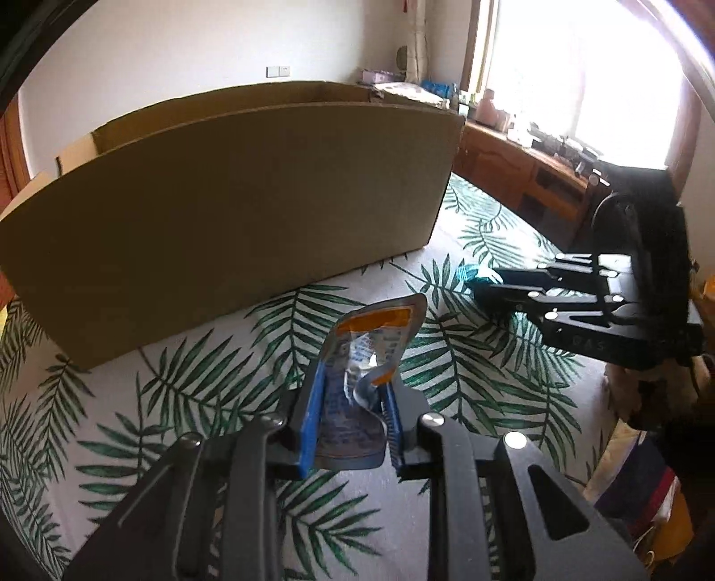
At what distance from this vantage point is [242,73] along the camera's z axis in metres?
1.239

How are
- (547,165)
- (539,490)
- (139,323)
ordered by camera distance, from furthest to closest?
(547,165) → (139,323) → (539,490)

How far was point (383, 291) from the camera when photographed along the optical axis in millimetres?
198

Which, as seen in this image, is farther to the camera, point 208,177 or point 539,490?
point 208,177

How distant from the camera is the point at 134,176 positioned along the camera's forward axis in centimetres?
7.7

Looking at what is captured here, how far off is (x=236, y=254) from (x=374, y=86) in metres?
1.907

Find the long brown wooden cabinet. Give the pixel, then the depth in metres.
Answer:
(527, 165), 0.926 metres

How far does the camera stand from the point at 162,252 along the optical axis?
4.31 inches

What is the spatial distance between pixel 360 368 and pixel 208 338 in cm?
10.5

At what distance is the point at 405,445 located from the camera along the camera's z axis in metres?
0.070

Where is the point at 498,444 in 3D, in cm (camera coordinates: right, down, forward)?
(4.4, 4.6, 6.8)

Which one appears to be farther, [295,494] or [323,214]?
[323,214]

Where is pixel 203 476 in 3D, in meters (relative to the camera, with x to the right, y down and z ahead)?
(-0.042, 0.049, 0.055)

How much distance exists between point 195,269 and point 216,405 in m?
0.074

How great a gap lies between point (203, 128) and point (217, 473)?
12.4cm

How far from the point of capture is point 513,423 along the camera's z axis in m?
0.133

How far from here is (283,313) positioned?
17.5cm

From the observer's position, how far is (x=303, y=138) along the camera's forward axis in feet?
0.366
